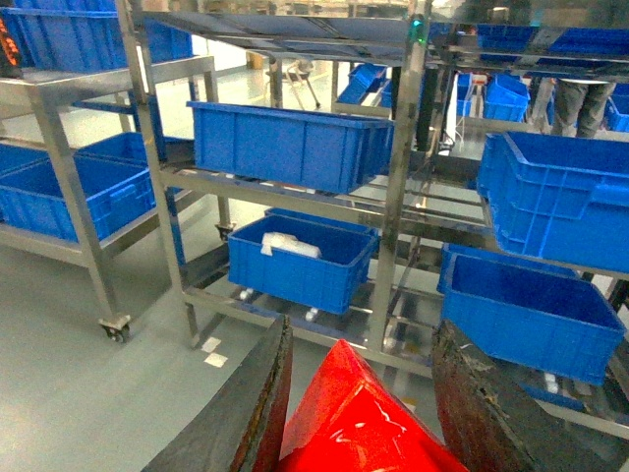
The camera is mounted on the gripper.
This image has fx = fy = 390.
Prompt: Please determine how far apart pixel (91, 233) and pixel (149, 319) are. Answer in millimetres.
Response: 471 mm

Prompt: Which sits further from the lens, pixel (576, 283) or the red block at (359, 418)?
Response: pixel (576, 283)

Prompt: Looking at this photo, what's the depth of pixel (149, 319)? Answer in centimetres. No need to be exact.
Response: 156 cm

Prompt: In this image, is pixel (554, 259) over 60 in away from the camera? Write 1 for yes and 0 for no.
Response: 0

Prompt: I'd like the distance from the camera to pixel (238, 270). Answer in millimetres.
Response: 1301 mm

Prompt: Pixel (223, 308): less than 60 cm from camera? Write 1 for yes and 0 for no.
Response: 0

